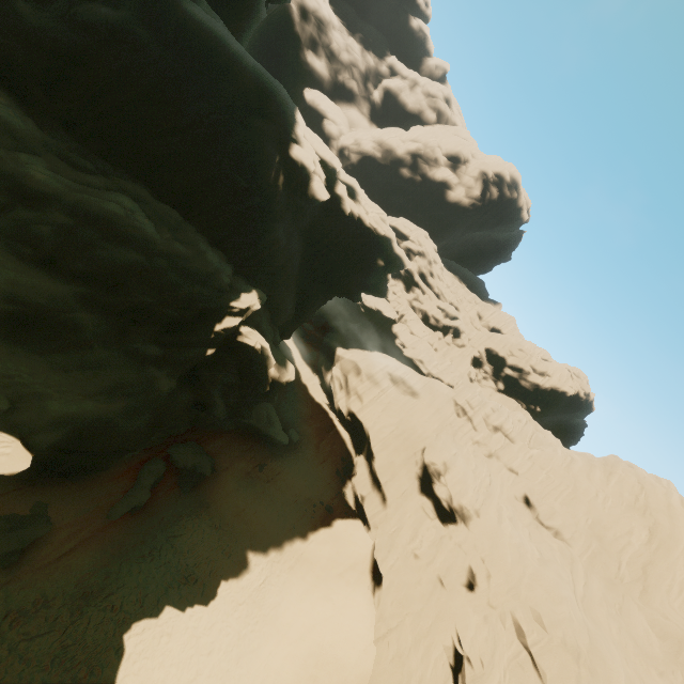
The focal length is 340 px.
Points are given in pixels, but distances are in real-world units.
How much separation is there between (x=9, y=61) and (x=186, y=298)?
465 inches

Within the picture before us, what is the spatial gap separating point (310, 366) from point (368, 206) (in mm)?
22457

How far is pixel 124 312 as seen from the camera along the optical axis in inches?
580

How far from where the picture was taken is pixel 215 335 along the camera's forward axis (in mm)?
17641

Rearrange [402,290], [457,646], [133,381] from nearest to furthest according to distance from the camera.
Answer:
[133,381], [457,646], [402,290]

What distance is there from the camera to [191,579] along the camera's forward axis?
63.3ft

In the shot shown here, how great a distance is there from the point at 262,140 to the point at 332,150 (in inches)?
2221

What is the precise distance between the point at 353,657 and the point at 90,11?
3515 cm

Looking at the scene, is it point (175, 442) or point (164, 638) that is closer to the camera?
point (164, 638)

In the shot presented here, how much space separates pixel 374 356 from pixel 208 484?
26271mm

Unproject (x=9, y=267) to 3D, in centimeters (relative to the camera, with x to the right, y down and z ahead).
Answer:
(-1099, -245, 1129)

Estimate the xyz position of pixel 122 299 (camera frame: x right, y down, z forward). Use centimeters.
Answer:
(-928, -178, 1445)

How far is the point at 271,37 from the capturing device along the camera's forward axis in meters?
68.9

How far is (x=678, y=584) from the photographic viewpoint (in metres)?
24.6

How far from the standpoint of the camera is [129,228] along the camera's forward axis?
1544 centimetres

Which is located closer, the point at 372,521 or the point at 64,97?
the point at 64,97

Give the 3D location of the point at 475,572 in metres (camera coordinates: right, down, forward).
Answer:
(9.25, 16.00, 23.77)

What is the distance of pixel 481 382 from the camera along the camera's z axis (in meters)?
50.1

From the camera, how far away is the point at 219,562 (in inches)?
831

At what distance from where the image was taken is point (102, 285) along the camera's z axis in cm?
1412

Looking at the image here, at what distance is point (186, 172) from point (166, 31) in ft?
20.8

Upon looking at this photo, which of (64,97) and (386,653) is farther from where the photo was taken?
(386,653)

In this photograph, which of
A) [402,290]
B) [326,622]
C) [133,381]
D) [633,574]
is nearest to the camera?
[133,381]
